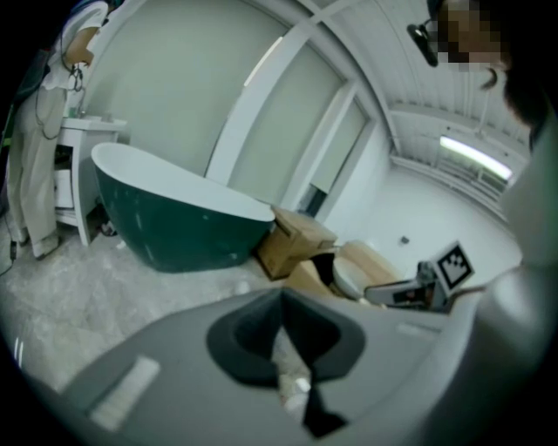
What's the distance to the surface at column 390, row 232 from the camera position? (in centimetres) 239.1 centimetres
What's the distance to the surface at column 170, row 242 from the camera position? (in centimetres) 55.9 centimetres
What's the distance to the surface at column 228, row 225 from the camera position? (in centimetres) 71.0 centimetres
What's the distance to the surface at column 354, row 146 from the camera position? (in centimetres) 188.4 centimetres
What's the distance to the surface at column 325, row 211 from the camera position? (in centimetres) 218.0 centimetres
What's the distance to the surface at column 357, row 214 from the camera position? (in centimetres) 261.7 centimetres
